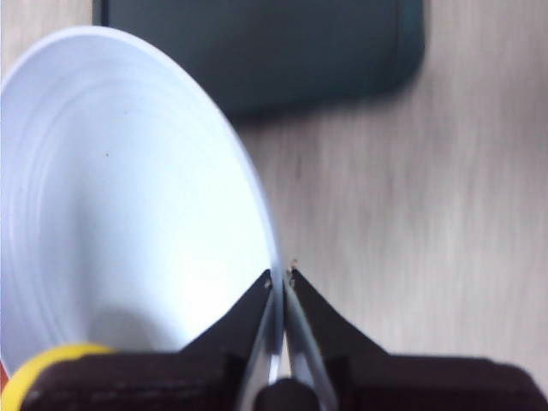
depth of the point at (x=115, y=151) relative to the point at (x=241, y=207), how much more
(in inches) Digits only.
1.1
